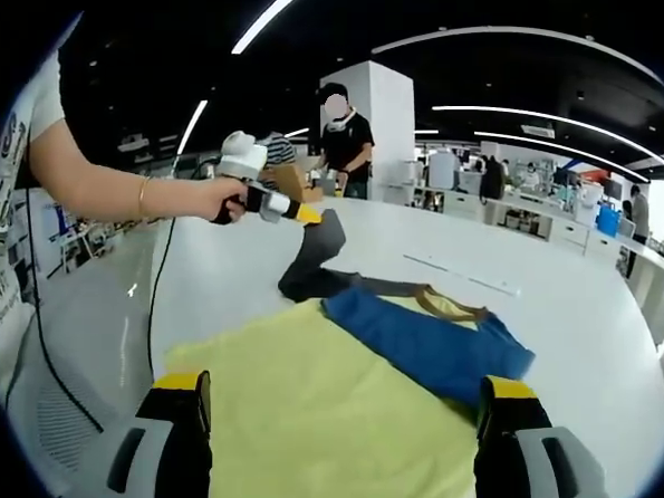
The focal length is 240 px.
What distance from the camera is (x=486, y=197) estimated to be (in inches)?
74.76

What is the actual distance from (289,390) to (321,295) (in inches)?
7.90

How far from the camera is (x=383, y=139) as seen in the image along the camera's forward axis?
2.717m

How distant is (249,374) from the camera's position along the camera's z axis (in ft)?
0.779

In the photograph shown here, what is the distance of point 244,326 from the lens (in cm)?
32.5

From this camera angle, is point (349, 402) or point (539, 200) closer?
point (349, 402)

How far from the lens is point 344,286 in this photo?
0.430 meters

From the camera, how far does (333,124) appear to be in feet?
5.141

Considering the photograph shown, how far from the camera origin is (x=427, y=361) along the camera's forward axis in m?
0.245

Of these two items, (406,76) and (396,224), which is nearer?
(396,224)

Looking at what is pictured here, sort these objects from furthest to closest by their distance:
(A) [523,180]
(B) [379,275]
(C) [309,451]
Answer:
(A) [523,180] → (B) [379,275] → (C) [309,451]

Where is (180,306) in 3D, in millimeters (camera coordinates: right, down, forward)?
(-294, 104, 378)

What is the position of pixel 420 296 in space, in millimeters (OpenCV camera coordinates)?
(154, 82, 387)

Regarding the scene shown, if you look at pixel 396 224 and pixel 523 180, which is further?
pixel 523 180

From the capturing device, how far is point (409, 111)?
2.862 m

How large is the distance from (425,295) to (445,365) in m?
0.169

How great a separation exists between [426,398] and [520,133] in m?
6.768

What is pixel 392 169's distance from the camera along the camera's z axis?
290.4 centimetres

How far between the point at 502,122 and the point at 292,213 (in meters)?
6.548

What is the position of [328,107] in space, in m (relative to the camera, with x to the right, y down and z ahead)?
(-0.033, -1.031, 1.500)

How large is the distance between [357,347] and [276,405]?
0.415 ft

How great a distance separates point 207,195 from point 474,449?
0.430m

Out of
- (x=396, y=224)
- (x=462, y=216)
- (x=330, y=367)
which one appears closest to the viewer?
(x=330, y=367)
